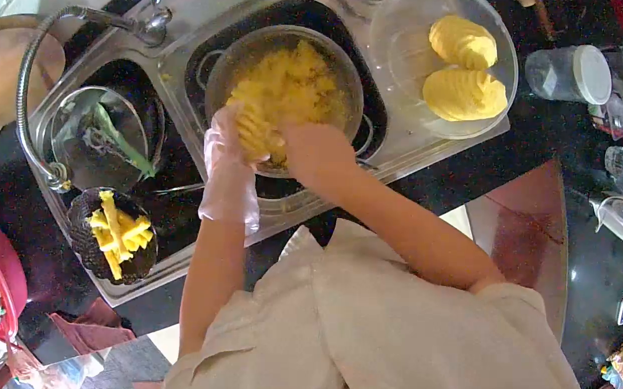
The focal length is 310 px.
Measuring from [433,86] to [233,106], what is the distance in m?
0.28

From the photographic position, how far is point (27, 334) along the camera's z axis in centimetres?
56.9

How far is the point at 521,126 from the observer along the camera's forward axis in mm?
452

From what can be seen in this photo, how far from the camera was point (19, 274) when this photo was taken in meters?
0.53

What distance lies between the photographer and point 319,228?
0.49 m

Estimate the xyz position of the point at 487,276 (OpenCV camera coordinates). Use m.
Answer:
(0.218, 0.094, 0.325)

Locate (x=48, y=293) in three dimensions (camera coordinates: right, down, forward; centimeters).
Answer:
(-66.6, 23.3, 54.0)

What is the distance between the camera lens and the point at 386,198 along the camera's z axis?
0.36m

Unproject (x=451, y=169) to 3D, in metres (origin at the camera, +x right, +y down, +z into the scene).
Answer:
(0.234, -0.047, 0.478)

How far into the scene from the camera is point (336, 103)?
56.0 cm

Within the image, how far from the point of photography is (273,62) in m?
0.52

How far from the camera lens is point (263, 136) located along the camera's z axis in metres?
0.43

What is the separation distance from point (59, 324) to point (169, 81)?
0.70 meters

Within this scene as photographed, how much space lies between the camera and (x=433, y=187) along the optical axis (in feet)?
1.59

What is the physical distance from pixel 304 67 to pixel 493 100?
33.6 cm
